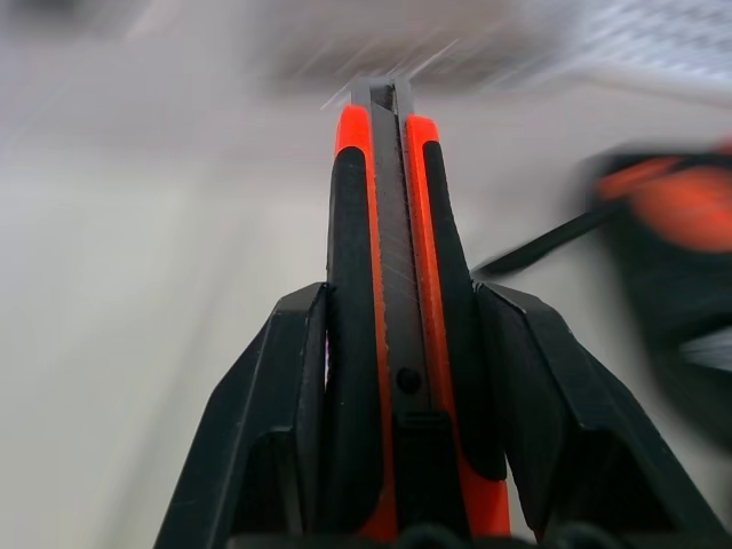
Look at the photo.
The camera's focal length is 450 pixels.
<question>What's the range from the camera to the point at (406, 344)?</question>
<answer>About 8.7 cm.</answer>
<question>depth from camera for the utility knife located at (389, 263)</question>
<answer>About 10.0 cm.</answer>
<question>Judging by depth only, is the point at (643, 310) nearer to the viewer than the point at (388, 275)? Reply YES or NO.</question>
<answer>NO.</answer>
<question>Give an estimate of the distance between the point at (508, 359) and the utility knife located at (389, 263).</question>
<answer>About 3.5 cm.</answer>
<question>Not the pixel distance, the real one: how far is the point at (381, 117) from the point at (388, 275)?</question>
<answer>About 5.6 cm.</answer>
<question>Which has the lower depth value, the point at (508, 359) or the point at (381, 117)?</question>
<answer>The point at (508, 359).</answer>
